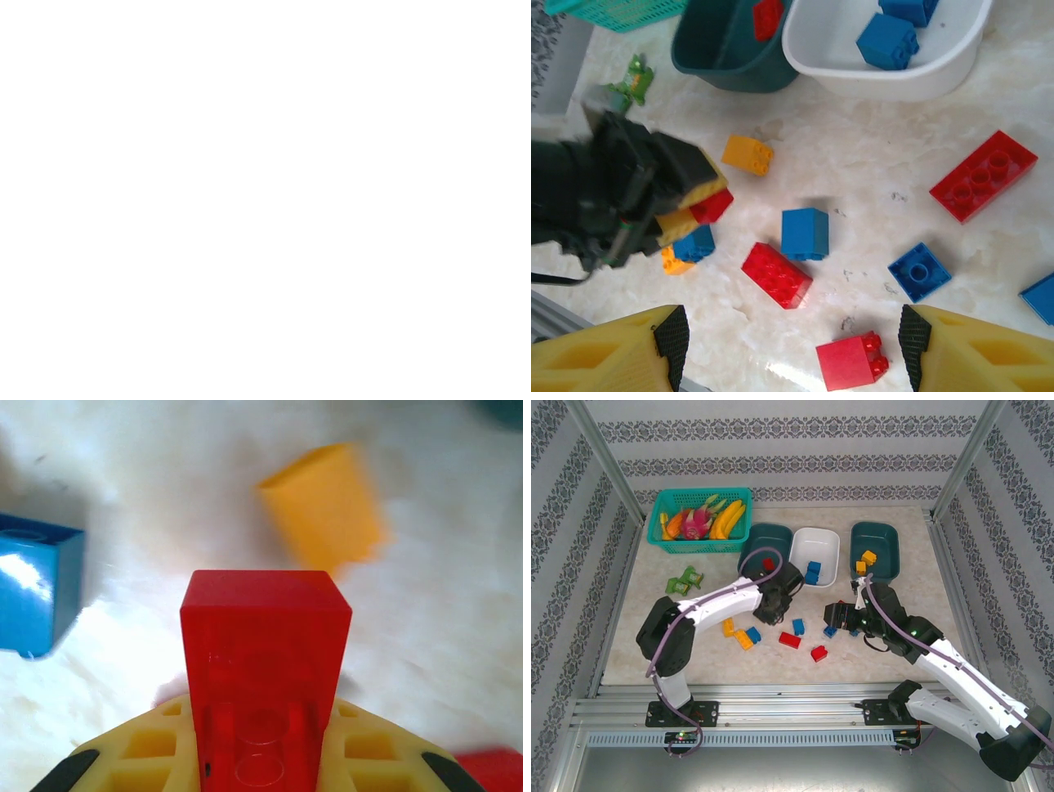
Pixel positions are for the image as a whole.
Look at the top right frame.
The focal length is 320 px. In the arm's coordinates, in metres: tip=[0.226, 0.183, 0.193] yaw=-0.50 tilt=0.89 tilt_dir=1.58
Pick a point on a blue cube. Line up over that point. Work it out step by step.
Blue cube: at (805, 232)
Going straight down, the gripper lands at: (916, 304)
Offset right in the picture ≈ -0.077 m
Offset up in the picture ≈ 0.058 m
Picture right, in the arm's axes = (cos(yaw), sin(yaw)) = (cos(-0.50), sin(-0.50)) = (0.878, -0.479)
Picture up, in the arm's axes = (-sin(yaw), cos(yaw)) = (0.479, 0.878)
Move = offset right * picture right + offset up * picture up = -0.077 * (0.878, -0.479) + 0.058 * (0.479, 0.878) = (-0.040, 0.088) m
Target = tip + move = (0.226, 0.183) + (-0.040, 0.088) = (0.186, 0.271) m
Length of the move = sqrt((-0.040)^2 + 0.088^2) = 0.097 m
Lined up already (within 0.02 m)? 0.097 >= 0.02, so no
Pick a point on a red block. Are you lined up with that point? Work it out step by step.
Red block: at (776, 274)
Going straight down, the gripper lands at: (916, 304)
Offset right in the picture ≈ -0.112 m
Offset up in the picture ≈ 0.026 m
Picture right, in the arm's axes = (cos(yaw), sin(yaw)) = (cos(-0.50), sin(-0.50)) = (0.878, -0.479)
Picture up, in the arm's axes = (-sin(yaw), cos(yaw)) = (0.479, 0.878)
Move = offset right * picture right + offset up * picture up = -0.112 * (0.878, -0.479) + 0.026 * (0.479, 0.878) = (-0.086, 0.076) m
Target = tip + move = (0.226, 0.183) + (-0.086, 0.076) = (0.140, 0.259) m
Length of the move = sqrt((-0.086)^2 + 0.076^2) = 0.115 m
Lined up (within 0.02 m)? 0.115 >= 0.02, so no
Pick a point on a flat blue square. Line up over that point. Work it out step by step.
Flat blue square: at (919, 271)
Going straight down, the gripper lands at: (916, 304)
Offset right in the picture ≈ 0.009 m
Offset up in the picture ≈ 0.024 m
Picture right, in the arm's axes = (cos(yaw), sin(yaw)) = (cos(-0.50), sin(-0.50)) = (0.878, -0.479)
Picture up, in the arm's axes = (-sin(yaw), cos(yaw)) = (0.479, 0.878)
Move = offset right * picture right + offset up * picture up = 0.009 * (0.878, -0.479) + 0.024 * (0.479, 0.878) = (0.019, 0.017) m
Target = tip + move = (0.226, 0.183) + (0.019, 0.017) = (0.245, 0.200) m
Length of the move = sqrt(0.019^2 + 0.017^2) = 0.025 m
Lined up already (within 0.02 m)? 0.025 >= 0.02, so no
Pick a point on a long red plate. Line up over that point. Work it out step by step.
Long red plate: at (982, 176)
Going straight down, the gripper lands at: (916, 304)
Offset right in the picture ≈ 0.057 m
Offset up in the picture ≈ 0.087 m
Picture right, in the arm's axes = (cos(yaw), sin(yaw)) = (cos(-0.50), sin(-0.50)) = (0.878, -0.479)
Picture up, in the arm's axes = (-sin(yaw), cos(yaw)) = (0.479, 0.878)
Move = offset right * picture right + offset up * picture up = 0.057 * (0.878, -0.479) + 0.087 * (0.479, 0.878) = (0.092, 0.049) m
Target = tip + move = (0.226, 0.183) + (0.092, 0.049) = (0.318, 0.232) m
Length of the move = sqrt(0.092^2 + 0.049^2) = 0.104 m
Lined up already (within 0.02 m)? 0.104 >= 0.02, so no
